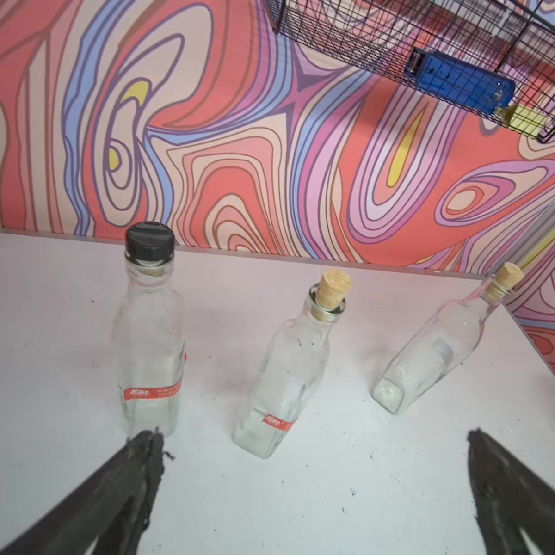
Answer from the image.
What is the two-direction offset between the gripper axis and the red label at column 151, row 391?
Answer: 0.14 m left and 0.13 m down.
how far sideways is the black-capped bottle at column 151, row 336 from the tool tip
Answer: 0.12 m left.
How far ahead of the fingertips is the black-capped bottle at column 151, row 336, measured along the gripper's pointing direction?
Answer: 0.13 m.
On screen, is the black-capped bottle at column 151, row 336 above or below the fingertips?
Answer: Above.
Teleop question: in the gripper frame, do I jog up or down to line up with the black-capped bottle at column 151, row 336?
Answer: Down.
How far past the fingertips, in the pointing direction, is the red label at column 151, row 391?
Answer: 0.14 m.
